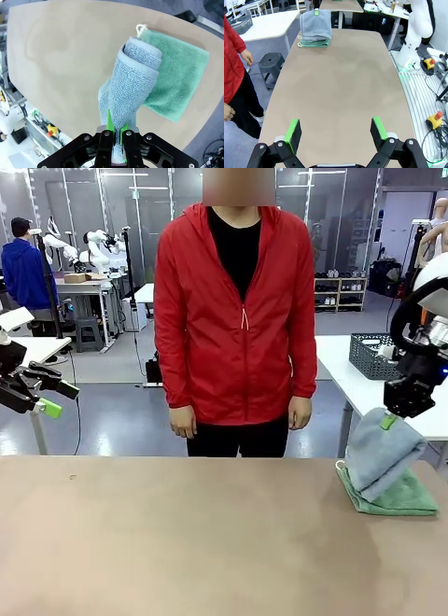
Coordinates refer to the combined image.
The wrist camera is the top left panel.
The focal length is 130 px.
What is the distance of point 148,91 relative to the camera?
0.12 metres

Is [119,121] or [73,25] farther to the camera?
[73,25]

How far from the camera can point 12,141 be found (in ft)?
7.20

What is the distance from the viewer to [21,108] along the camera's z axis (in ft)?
2.68

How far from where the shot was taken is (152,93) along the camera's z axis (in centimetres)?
28.8

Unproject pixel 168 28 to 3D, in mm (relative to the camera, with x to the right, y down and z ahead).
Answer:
(128, -132, 248)

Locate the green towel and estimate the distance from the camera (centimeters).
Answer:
[176, 84], 25.8 centimeters

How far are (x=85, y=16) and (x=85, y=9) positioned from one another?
0.02 metres

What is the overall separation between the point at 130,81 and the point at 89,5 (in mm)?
318

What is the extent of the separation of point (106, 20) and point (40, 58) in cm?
36.0

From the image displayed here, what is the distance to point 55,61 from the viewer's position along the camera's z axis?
1.471 ft

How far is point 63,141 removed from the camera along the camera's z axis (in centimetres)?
93.4

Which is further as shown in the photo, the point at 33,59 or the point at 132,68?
the point at 33,59

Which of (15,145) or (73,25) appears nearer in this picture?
(73,25)

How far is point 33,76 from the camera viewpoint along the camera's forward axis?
570 millimetres

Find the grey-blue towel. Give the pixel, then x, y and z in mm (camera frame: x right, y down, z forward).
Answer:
(131,88), at (17, 1, 115)

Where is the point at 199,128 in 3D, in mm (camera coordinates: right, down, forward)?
(239, 116, 279)

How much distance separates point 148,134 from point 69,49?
38.0 cm

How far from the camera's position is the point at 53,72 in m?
0.47
